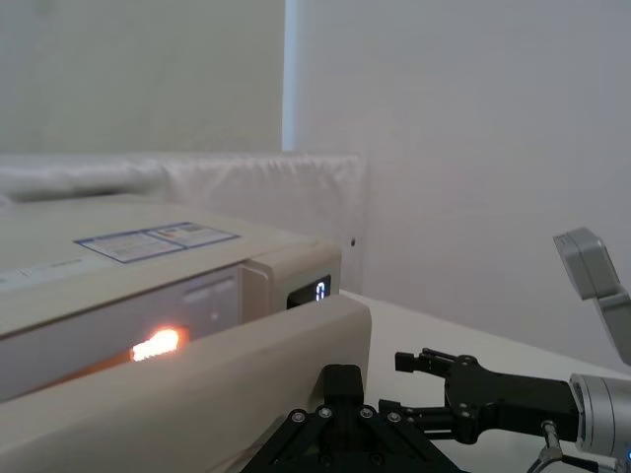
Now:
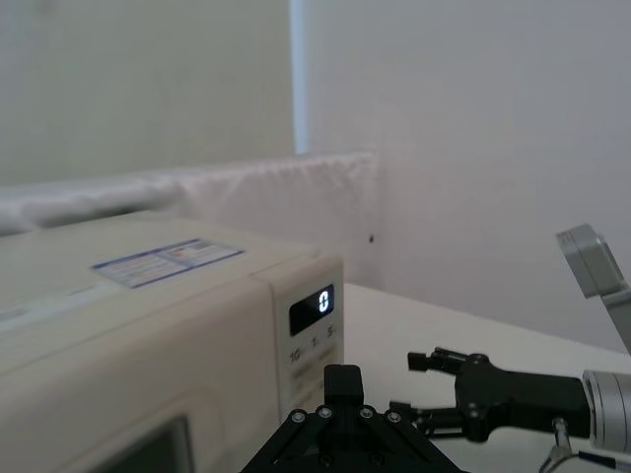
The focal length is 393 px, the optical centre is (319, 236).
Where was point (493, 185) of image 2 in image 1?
[476, 196]
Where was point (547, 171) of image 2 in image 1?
[529, 185]
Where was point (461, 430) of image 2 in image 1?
[451, 430]
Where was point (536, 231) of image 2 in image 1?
[516, 243]
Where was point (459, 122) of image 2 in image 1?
[447, 132]
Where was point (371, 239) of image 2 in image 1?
[352, 243]
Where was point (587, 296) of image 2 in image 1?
[583, 298]
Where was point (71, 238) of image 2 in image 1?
[50, 214]
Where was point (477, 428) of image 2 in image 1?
[468, 428]
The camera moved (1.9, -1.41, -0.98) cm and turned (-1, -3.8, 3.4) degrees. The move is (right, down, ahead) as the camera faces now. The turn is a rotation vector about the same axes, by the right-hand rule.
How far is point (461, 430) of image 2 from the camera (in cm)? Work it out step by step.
In image 1: (451, 430)
Lens distortion: small
Without the rotation = (451, 430) rotated by (1, 3.8, -3.4) degrees = (491, 417)
Shift in x = 491 - 461 = 30 px
Pixels from centre = 491 - 319 = 172 px
Depth = (focal length · move right - pixels from centre · move ahead) / shift = (393 · 1.9 - 172 · (-0.98)) / 30 = (746.7 - (-168.56)) / 30 = 915.26 / 30 = 30.5 cm
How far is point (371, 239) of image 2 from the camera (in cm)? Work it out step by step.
In image 1: (352, 243)
Lens distortion: small
Without the rotation = (352, 243) rotated by (1, 3.8, -3.4) degrees = (379, 233)
Shift in x = 379 - 371 = 8 px, too small to triangulate
Depth ≈ 92.3 cm
